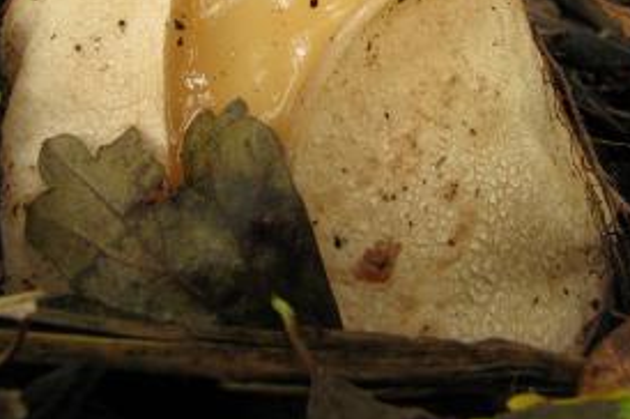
If I'm looking through this camera, how far away is the mushroom at (323,70) in centimeters? Answer: About 13.5 centimetres
How wide should I open the fingers to get around the decaying leaf at (182,229) in centimeters? Answer: About 2.2 centimetres
Camera distance of the decaying leaf at (182,229) in centimeters? Answer: About 13.2 centimetres
Can you measure the mushroom at (323,70) to the decaying leaf at (182,229) in centimeters? Answer: About 1.7 centimetres
